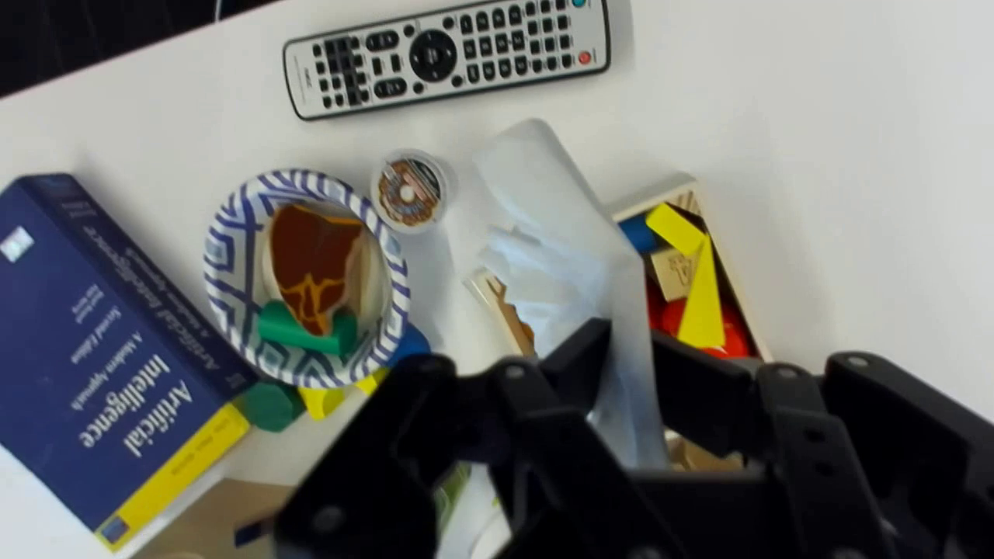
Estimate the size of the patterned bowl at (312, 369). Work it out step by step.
Real span ~ 14.8 cm
Opposite edges: (244, 183), (366, 376)
Apparent span = sqrt((366 - 244)**2 + (376 - 183)**2) = 228 px
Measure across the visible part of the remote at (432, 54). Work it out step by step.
Real span ~ 20.1 cm
Opposite edges: (286, 79), (607, 26)
Apparent span = sqrt((607 - 286)**2 + (79 - 26)**2) = 325 px
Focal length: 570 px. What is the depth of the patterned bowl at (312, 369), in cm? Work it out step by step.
Depth = focal length * real span / apparent span = 570 * 14.8 / 228 = 37.0 cm
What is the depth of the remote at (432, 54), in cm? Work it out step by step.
Depth = focal length * real span / apparent span = 570 * 20.1 / 325 = 35.3 cm
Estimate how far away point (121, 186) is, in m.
0.428
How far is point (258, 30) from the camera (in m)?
0.379
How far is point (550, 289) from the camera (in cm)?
17.3
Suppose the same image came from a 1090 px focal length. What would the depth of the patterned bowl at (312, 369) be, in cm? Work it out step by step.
Depth = focal length * real span / apparent span = 1090 * 14.8 / 228 = 70.8 cm
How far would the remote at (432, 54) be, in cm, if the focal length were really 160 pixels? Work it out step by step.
Depth = focal length * real span / apparent span = 160 * 20.1 / 325 = 9.9 cm
